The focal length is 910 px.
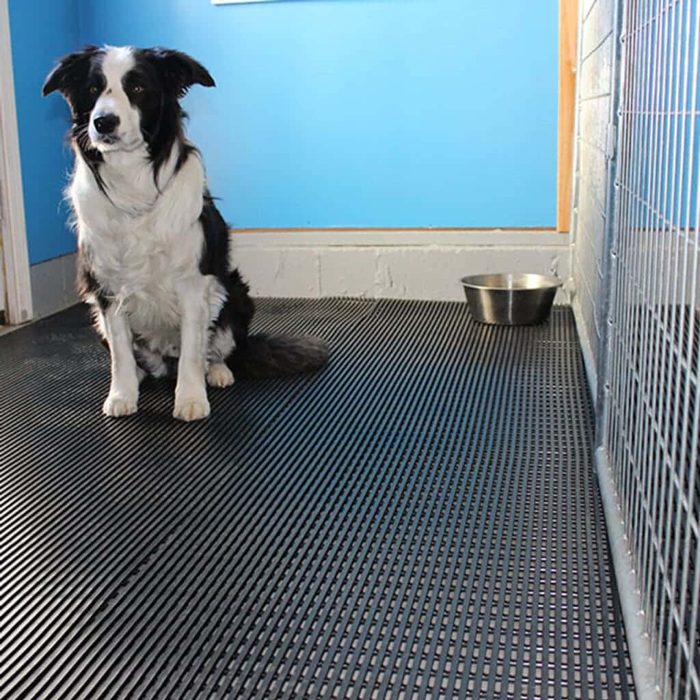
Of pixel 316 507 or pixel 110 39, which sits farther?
pixel 110 39

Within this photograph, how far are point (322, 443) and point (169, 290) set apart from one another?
748mm

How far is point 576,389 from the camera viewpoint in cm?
286

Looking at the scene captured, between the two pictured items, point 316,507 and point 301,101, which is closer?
point 316,507

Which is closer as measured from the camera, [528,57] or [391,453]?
[391,453]

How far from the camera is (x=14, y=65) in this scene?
389cm

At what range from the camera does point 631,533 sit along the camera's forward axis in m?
1.70

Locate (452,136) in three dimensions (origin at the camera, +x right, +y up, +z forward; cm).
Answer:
(46, 97, 409)

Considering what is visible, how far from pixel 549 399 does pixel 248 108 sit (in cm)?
225

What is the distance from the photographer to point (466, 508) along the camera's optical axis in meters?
2.05

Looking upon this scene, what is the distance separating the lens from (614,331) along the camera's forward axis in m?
2.07

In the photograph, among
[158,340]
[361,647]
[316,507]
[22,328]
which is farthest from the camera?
[22,328]

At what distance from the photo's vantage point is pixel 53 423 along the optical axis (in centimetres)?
270

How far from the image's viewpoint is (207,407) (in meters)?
2.74

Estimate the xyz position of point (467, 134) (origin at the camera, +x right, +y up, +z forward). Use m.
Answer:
(0.53, 0.97, 4.07)

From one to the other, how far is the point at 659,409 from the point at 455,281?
8.93 feet

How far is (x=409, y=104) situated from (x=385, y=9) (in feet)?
1.39

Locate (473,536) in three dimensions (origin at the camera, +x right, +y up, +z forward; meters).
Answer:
(0.26, -0.39, 1.92)

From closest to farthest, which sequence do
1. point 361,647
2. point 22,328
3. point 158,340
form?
1. point 361,647
2. point 158,340
3. point 22,328

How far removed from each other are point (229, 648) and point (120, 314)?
1522 millimetres

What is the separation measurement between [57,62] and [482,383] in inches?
64.8

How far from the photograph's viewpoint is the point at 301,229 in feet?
14.2

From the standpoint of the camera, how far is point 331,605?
65.5 inches
